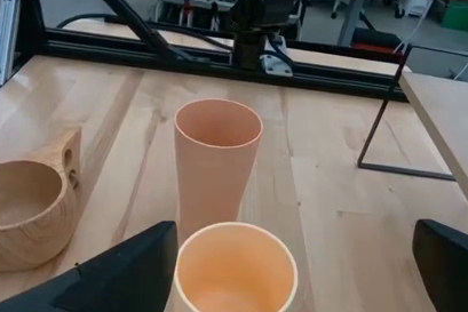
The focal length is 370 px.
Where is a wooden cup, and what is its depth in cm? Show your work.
Position in the image: (12, 206)
Edge pixels: (6, 162), (50, 258)
Apparent size = sqrt((50 - 6)**2 + (258 - 162)**2) = 106 px
Physical size ~ 9.8 cm
Depth = focal length * physical size / apparent size = 370 * 9.8 / 106 = 34.2 cm
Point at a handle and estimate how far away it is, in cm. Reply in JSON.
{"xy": [57, 154], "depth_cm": 35.1}
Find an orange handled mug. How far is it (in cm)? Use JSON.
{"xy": [236, 278], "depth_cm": 31.5}
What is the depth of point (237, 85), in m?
0.654
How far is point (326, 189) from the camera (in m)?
0.477
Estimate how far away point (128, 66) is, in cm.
63.9
